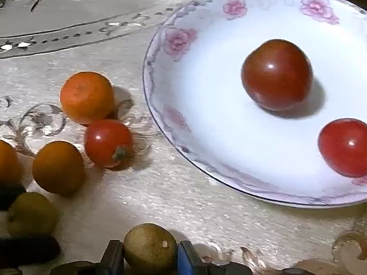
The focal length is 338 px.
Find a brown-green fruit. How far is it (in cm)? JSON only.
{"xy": [150, 248], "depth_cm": 14.0}
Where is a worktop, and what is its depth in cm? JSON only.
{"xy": [265, 238], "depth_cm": 16.6}
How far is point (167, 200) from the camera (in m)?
0.188
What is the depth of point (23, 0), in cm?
32.6
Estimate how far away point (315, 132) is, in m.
0.183
